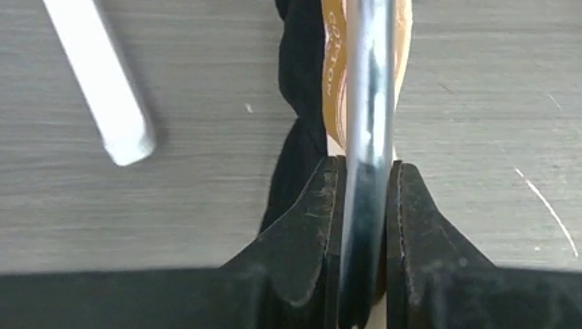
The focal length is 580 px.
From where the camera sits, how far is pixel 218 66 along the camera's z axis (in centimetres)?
42.4

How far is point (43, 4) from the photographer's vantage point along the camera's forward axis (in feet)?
1.407

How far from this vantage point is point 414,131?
41.8 cm

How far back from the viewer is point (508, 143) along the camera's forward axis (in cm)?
41.4

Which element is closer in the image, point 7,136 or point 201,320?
point 201,320

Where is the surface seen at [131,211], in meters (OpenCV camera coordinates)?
(-0.110, 0.031, 0.434)

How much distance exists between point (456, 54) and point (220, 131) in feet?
0.591

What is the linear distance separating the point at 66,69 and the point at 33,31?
0.036m

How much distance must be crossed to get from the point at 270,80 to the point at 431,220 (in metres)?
0.333

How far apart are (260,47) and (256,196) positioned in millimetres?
106

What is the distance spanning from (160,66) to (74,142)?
8.0 centimetres

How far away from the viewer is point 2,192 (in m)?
0.439

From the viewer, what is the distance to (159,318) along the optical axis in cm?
3.5

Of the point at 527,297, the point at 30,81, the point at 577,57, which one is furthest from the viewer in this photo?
the point at 30,81

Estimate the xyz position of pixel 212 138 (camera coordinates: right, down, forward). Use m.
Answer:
(-0.055, -0.020, 0.428)

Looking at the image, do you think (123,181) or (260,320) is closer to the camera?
(260,320)

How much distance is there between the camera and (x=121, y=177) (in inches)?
17.06

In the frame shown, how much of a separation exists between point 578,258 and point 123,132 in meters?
0.337

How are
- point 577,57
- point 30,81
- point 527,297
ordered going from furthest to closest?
point 30,81 → point 577,57 → point 527,297

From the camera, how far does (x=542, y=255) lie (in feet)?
1.369

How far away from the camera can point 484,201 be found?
1.371 feet

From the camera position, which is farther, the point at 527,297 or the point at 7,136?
the point at 7,136

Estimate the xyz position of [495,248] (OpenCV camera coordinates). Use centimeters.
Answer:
(15.0, 6.2, 41.9)
